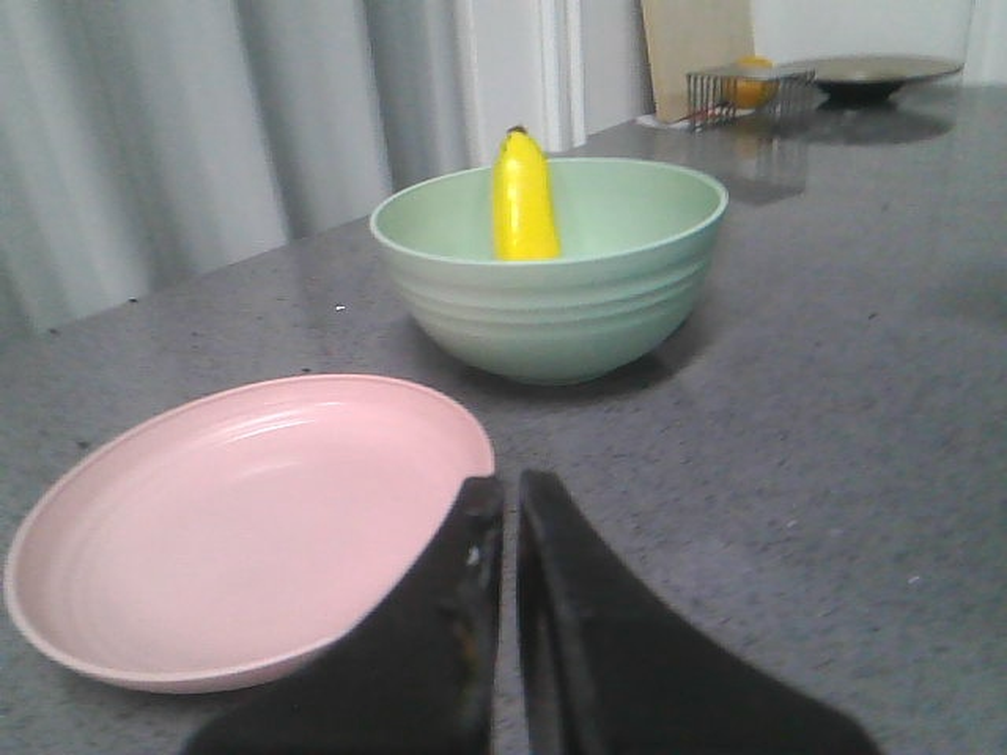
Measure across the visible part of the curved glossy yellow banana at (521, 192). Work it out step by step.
Real span: about 3.5 cm
Edges: (493, 195), (549, 191)
Apparent span = sqrt((549 - 493)^2 + (195 - 191)^2) = 56 px
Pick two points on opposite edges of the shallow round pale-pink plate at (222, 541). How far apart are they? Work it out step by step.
Real span: about 19.0 cm
Edges: (40, 650), (458, 406)
Apparent span = sqrt((458 - 40)^2 + (650 - 406)^2) = 484 px
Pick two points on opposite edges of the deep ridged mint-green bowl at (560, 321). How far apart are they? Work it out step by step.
Real span: about 15.8 cm
Edges: (400, 291), (709, 252)
Apparent span = sqrt((709 - 400)^2 + (291 - 252)^2) = 311 px
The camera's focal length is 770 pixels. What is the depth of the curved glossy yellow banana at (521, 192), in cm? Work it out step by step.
Distance from the camera = focal length * real span / apparent span = 770 * 3.5 / 56 = 48.1 cm
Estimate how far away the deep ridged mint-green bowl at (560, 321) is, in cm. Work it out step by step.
Distance from the camera = focal length * real span / apparent span = 770 * 15.8 / 311 = 39.1 cm
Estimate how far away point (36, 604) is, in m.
0.293
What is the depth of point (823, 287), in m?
0.548
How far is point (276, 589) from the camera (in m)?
0.312
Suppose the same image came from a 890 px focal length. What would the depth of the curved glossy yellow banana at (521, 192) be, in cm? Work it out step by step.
Distance from the camera = focal length * real span / apparent span = 890 * 3.5 / 56 = 55.6 cm
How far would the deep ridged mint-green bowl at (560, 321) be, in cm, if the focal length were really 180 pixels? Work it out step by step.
Distance from the camera = focal length * real span / apparent span = 180 * 15.8 / 311 = 9.1 cm
